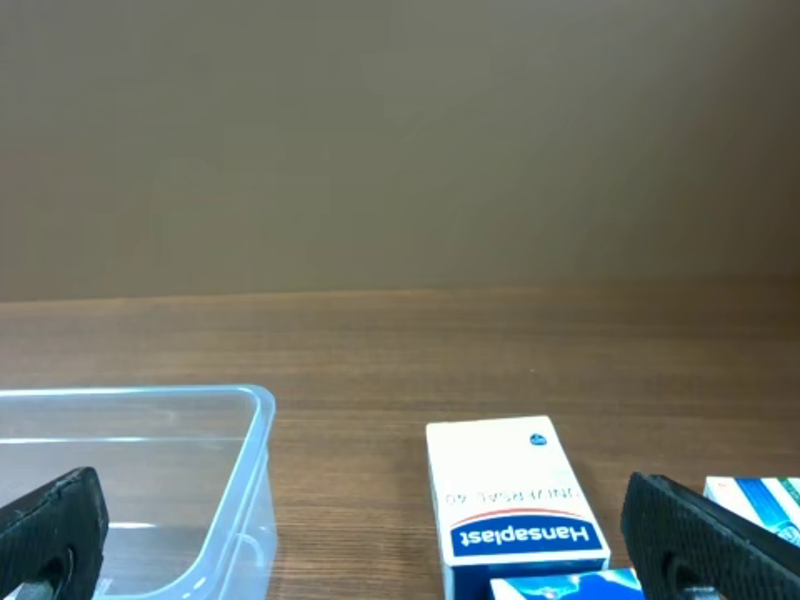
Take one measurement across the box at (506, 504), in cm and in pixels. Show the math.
Real span: about 8.0 cm
Edges: (436, 513), (583, 495)
Span in the image = sqrt((583 - 436)^2 + (513 - 495)^2) = 148 px
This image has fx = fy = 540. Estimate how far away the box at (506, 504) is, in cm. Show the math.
Depth = focal length * real span / span in the image = 540 * 8.0 / 148 = 29.2 cm
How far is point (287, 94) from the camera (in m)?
0.55
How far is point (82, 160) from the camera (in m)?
0.59
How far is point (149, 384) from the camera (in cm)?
48.7
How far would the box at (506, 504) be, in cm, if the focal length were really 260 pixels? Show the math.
Depth = focal length * real span / span in the image = 260 * 8.0 / 148 = 14.1 cm
